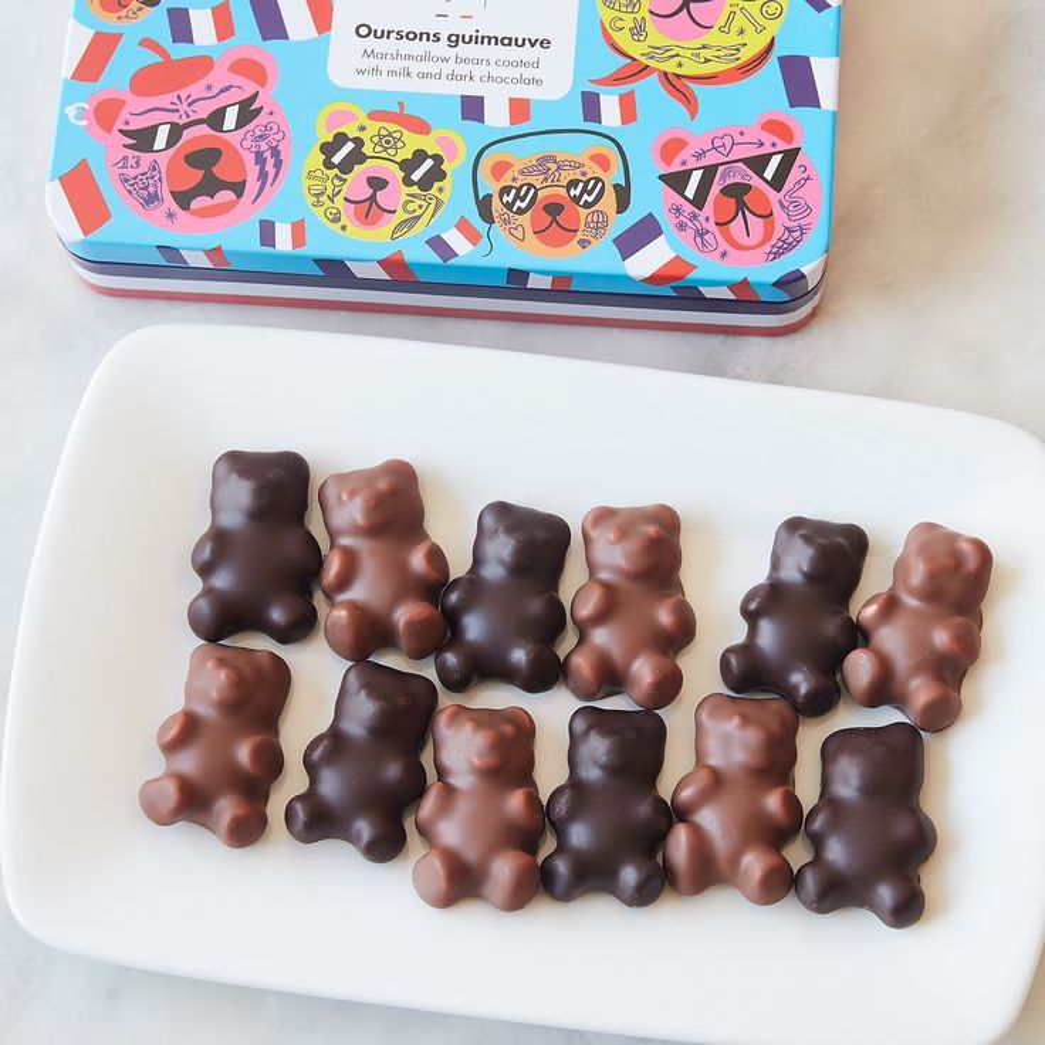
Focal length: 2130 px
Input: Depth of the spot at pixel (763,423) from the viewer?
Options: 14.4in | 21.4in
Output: 21.4in
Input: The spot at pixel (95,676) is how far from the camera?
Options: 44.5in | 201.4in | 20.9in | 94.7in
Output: 20.9in
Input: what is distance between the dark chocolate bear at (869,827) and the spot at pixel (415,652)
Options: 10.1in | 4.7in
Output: 4.7in
